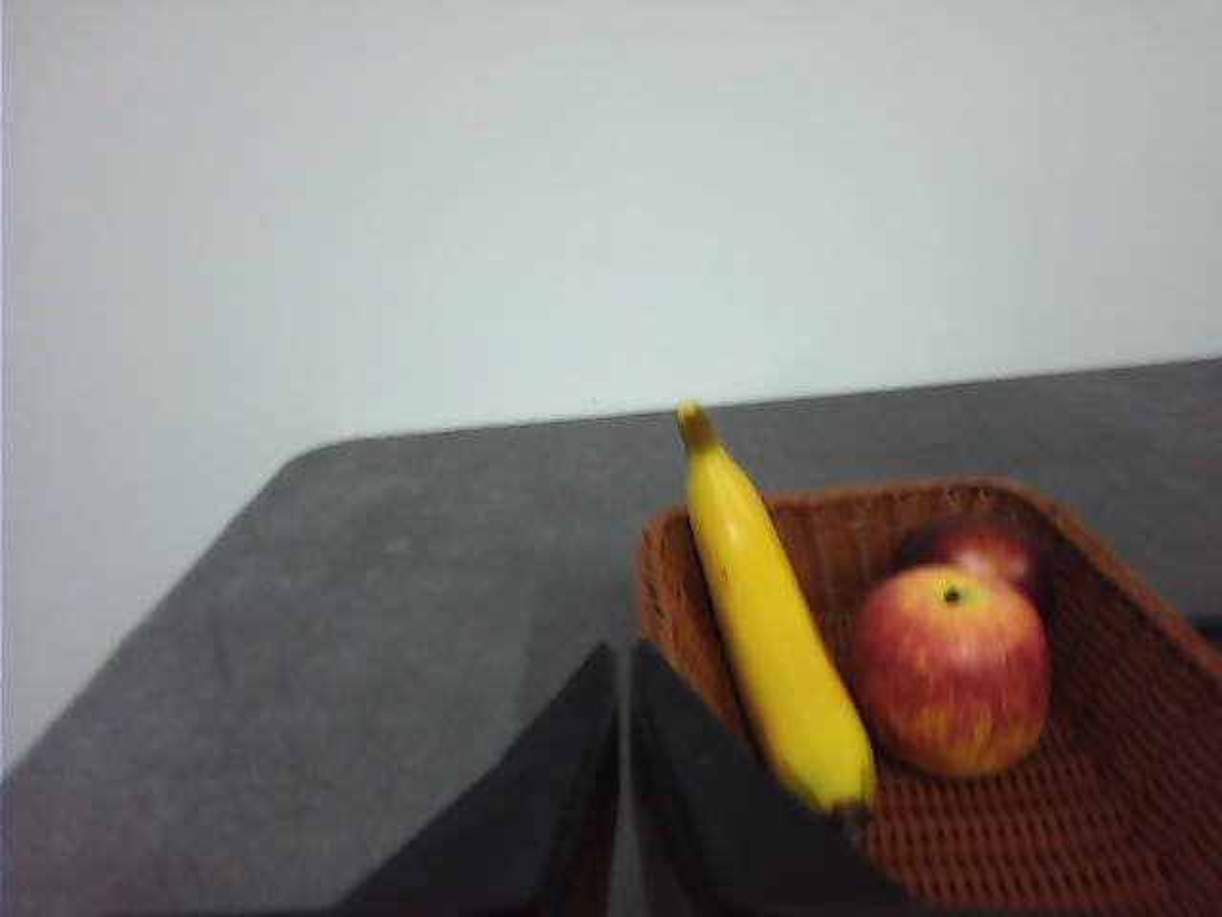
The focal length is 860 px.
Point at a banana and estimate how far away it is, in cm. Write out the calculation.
Position in the image: (772, 614)
Edge pixels: (718, 627), (803, 592)
Size in pixels = √((803 - 718)² + (627 - 592)²) = 92 px
Real size ≈ 3.8 cm
Distance from the camera = focal length × real size / size in pixels = 860 × 3.8 / 92 = 35.5 cm
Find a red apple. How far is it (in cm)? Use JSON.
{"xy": [948, 665], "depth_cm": 29.7}
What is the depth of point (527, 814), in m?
0.079
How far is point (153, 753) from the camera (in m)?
0.384
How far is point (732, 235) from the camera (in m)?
0.688
